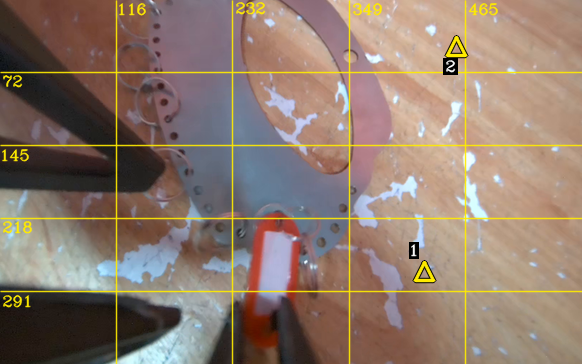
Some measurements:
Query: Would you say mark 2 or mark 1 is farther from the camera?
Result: Mark 2.
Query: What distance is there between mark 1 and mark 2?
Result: 12.8cm.
